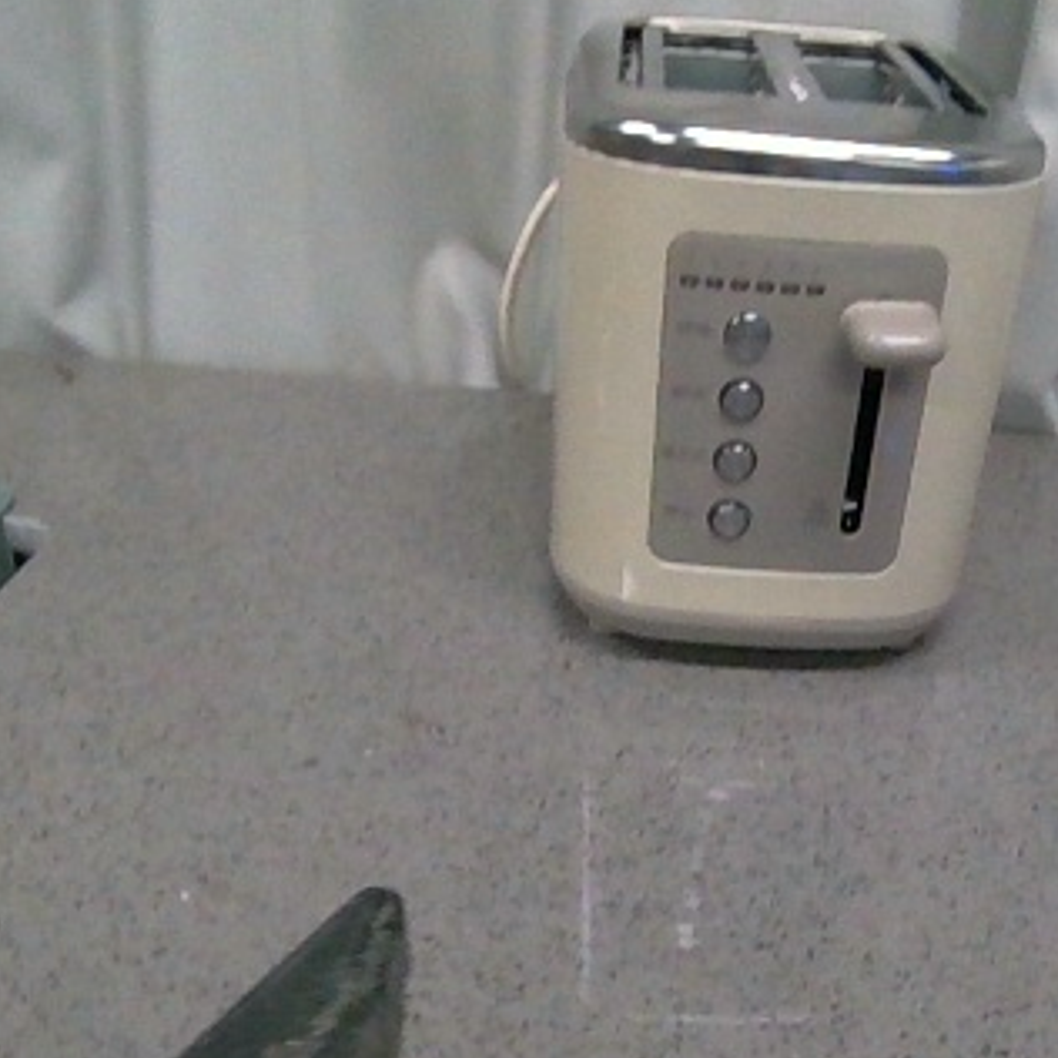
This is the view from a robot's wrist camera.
From the image, the width of the toaster is estimated at 0.144 metres.
In this image, the depth of the toaster is roughly 0.392 metres.
